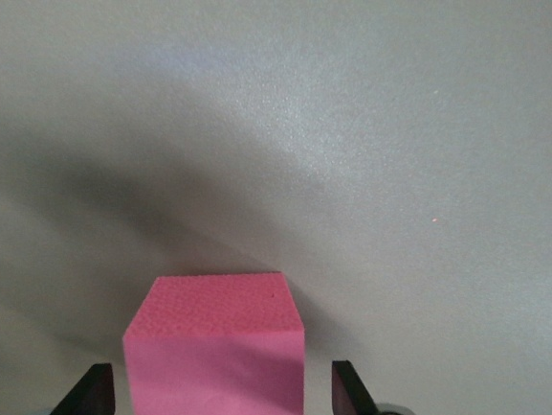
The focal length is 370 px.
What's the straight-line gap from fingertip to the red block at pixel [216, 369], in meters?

The red block at pixel [216, 369] is 0.047 meters away.

